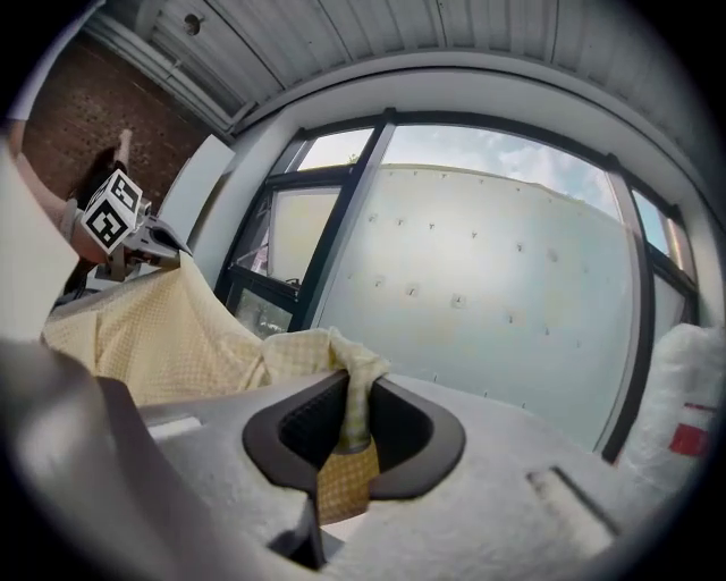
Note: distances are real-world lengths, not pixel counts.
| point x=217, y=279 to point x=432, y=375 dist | 1545 millimeters |
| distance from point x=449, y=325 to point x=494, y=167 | 856 millimeters |
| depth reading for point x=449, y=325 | 618 millimeters |
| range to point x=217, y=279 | 1120 millimeters |
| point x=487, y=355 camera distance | 537 millimeters |
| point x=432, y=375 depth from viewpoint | 601 millimeters |
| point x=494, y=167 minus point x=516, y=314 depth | 132 millimeters |
